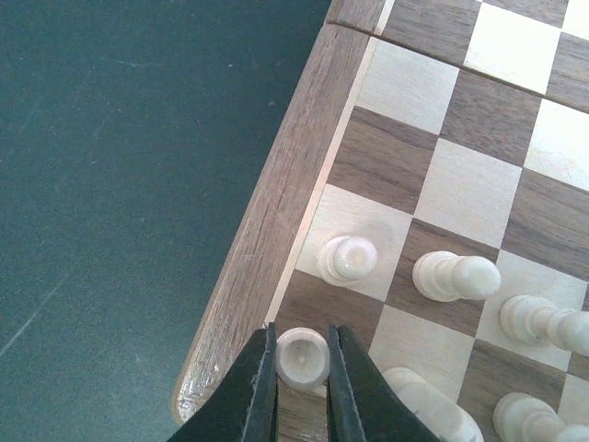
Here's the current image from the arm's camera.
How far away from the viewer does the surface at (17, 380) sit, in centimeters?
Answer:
13.0 cm
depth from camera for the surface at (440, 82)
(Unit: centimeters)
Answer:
12.6 cm
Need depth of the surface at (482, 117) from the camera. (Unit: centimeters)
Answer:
12.5 cm
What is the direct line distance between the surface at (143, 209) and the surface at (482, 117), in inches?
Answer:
5.1 in
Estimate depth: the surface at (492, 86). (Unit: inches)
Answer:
5.0 in
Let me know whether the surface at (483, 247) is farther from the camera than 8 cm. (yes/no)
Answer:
Yes
